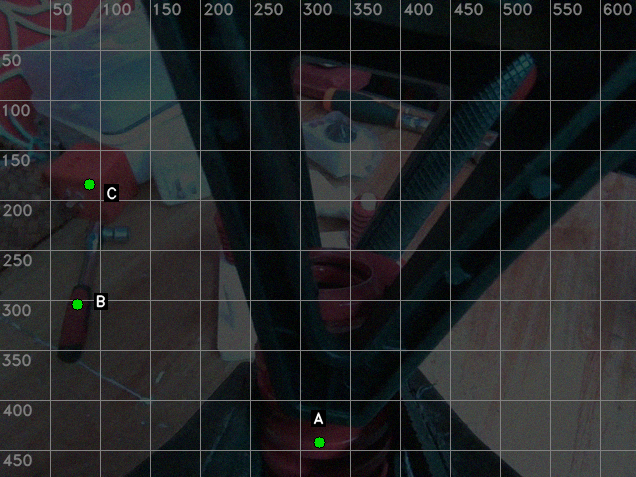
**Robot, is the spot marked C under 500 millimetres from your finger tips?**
yes

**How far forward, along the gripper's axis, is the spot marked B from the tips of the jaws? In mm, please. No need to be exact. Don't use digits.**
one hundred ninety-seven millimetres

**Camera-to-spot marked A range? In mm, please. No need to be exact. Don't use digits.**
seventy-one millimetres

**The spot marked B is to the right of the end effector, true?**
no

